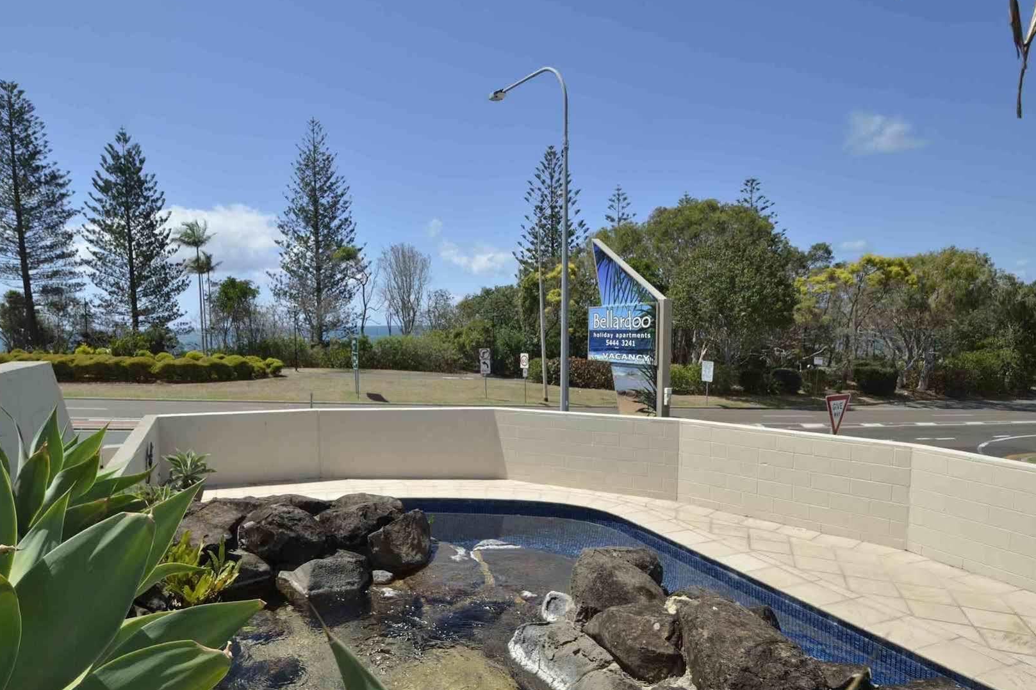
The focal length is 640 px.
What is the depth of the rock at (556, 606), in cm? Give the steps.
Edge pixels: (539, 608), (577, 608)
Actual span ≈ 32.2 cm
Span in the image = 577 - 539 = 38 px
Depth = focal length * actual span / span in the image = 640 * 32.2 / 38 = 542.3 cm
